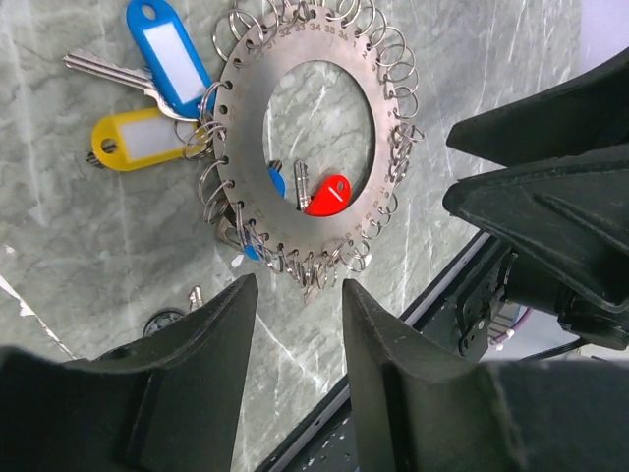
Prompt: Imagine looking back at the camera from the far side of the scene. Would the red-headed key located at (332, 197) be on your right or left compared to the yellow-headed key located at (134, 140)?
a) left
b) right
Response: a) left

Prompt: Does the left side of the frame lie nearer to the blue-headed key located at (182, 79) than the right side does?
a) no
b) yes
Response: b) yes

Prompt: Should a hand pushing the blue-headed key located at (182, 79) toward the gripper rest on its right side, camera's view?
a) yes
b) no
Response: b) no

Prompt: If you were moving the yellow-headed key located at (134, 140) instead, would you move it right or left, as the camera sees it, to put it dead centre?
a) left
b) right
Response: b) right

